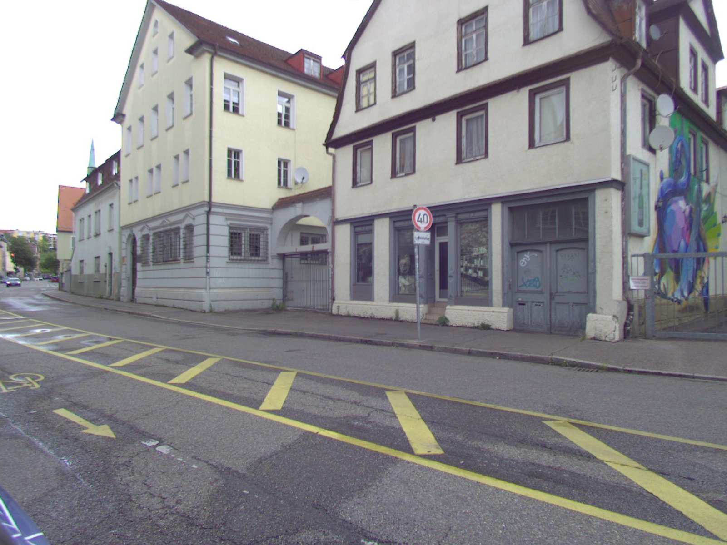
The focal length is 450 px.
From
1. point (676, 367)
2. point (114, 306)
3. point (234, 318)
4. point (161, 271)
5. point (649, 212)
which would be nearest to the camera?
point (676, 367)

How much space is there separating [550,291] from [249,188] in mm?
13572

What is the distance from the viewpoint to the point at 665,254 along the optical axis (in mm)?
12954

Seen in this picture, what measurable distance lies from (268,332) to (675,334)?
34.0 ft

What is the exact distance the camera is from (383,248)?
15.7 m

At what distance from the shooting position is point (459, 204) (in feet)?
44.1

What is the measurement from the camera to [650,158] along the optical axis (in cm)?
1227

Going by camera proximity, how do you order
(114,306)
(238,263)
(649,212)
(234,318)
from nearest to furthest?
(649,212)
(234,318)
(238,263)
(114,306)

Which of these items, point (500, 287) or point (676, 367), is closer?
point (676, 367)

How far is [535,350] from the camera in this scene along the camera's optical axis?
949 cm

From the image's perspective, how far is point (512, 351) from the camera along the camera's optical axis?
30.6ft

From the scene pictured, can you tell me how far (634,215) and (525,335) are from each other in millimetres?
3811

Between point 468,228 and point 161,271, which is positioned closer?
point 468,228

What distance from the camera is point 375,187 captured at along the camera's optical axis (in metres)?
16.1

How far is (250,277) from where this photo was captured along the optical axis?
20.3 meters

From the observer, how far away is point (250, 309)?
792 inches

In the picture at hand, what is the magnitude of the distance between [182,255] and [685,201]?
19326 mm

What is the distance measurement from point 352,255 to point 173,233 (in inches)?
389

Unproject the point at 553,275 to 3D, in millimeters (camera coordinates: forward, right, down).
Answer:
(11773, 4877, 80)

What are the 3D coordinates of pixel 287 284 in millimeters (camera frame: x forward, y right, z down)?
(21266, -3595, 544)

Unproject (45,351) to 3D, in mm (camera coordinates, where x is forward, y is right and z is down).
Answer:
(9199, -6528, 1579)

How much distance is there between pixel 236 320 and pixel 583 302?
11.5 metres

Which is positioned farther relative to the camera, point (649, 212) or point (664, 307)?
point (664, 307)
